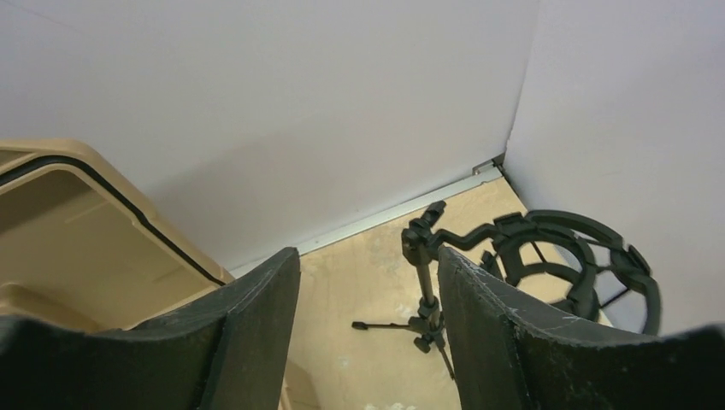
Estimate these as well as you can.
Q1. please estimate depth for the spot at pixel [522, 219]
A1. Around 0.210 m

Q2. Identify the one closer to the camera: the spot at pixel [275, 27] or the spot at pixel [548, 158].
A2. The spot at pixel [275, 27]

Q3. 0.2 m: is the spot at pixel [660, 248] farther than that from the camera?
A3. Yes

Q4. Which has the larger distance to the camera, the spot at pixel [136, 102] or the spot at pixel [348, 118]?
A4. The spot at pixel [348, 118]

